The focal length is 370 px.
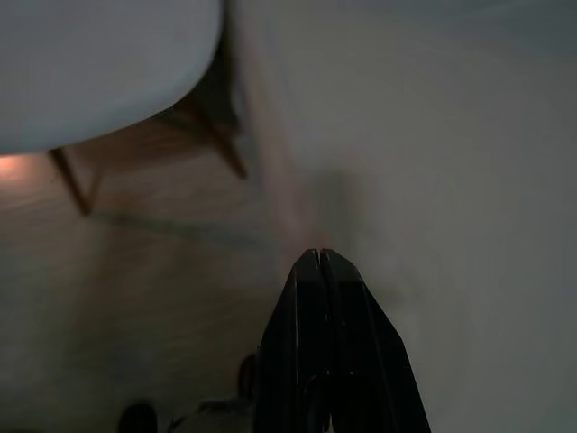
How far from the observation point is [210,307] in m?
0.83

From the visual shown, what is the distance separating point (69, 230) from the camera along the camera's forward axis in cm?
85.9

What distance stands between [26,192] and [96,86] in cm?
58.2

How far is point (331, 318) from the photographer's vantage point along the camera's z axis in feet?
0.24

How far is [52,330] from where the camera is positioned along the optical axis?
0.83 metres

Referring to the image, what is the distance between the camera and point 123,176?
2.919 ft

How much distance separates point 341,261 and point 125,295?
33.76 inches

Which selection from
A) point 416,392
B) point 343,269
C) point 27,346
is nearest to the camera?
point 416,392

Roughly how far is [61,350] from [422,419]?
96.9 cm

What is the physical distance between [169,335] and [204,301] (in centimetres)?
10.9

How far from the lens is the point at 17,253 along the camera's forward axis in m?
0.85

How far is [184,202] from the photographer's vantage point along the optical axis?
0.88m

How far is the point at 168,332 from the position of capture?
2.722 ft

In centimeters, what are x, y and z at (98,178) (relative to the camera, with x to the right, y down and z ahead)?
(-46.4, -8.3, 88.9)

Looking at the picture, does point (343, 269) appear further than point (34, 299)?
No

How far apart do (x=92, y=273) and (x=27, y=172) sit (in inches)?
12.11

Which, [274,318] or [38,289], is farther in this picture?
[38,289]

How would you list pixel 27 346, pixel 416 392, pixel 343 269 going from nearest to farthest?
pixel 416 392 → pixel 343 269 → pixel 27 346

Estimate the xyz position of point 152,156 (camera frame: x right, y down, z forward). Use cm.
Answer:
(-33.7, -13.8, 90.5)

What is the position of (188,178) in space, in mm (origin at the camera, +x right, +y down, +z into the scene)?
(-243, -83, 891)

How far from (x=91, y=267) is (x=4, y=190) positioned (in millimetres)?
290

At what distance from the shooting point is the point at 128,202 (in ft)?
2.87

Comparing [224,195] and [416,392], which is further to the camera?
[224,195]
